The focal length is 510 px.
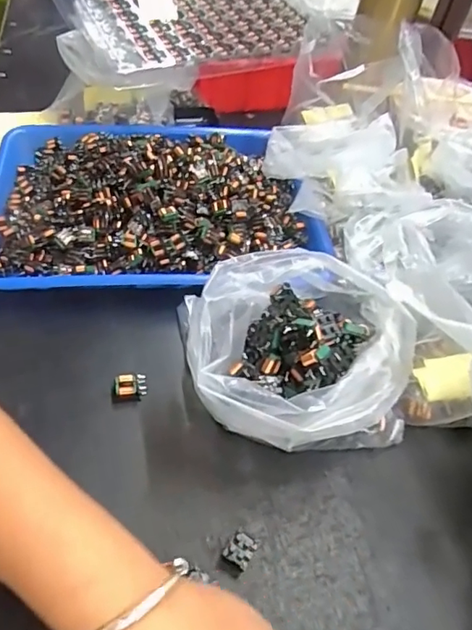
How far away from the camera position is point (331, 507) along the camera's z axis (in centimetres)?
37.2

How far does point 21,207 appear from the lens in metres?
0.468

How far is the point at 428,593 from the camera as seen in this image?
0.349 metres

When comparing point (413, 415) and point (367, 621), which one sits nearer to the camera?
point (367, 621)

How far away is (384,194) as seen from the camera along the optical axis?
1.544 feet

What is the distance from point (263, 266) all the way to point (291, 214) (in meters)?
0.160

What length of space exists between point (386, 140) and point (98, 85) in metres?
0.332

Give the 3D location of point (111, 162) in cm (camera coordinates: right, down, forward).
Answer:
(-11.9, -14.6, 46.8)

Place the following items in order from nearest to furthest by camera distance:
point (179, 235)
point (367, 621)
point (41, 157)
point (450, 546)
point (367, 621), point (450, 546), point (179, 235), point (41, 157)

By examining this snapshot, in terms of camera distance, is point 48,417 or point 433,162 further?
point 433,162

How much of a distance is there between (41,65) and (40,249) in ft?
1.442

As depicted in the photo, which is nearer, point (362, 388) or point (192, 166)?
point (362, 388)

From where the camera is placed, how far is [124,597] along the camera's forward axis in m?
0.228

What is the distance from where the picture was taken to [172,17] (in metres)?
0.583

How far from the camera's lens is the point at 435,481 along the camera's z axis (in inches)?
15.63

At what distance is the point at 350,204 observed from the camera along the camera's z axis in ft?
1.573

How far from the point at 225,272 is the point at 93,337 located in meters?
0.133

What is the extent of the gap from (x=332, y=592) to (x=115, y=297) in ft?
0.888

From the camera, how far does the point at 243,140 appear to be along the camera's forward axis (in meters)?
0.592

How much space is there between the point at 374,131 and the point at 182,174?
184 mm

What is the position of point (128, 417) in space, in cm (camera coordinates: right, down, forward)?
(-8.3, 7.6, 39.0)

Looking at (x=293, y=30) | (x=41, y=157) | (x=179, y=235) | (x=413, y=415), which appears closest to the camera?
(x=413, y=415)

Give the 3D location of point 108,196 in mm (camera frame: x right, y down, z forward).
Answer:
(-120, -111, 460)
